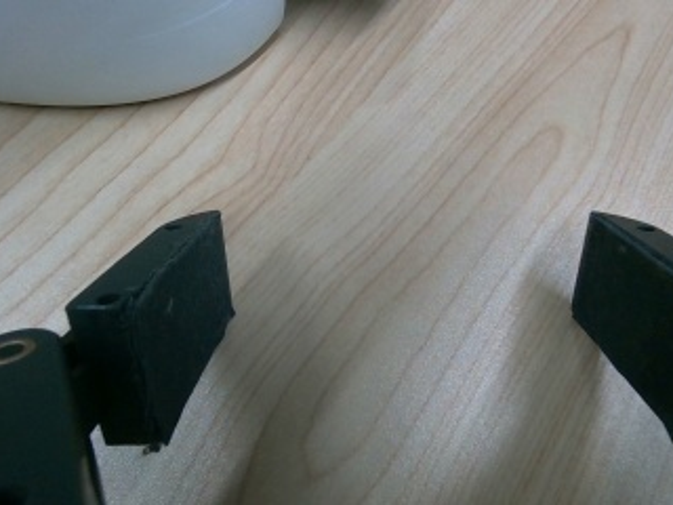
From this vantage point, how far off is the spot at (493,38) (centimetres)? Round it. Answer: 14 centimeters.
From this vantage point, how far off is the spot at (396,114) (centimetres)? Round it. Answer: 13 centimeters.
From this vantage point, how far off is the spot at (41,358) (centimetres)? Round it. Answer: 6 centimeters.
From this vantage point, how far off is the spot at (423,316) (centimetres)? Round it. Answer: 10 centimeters.
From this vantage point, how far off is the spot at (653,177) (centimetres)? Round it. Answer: 11 centimeters.
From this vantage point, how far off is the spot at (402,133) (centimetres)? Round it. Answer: 12 centimeters.
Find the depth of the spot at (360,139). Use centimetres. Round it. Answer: 12 centimeters.
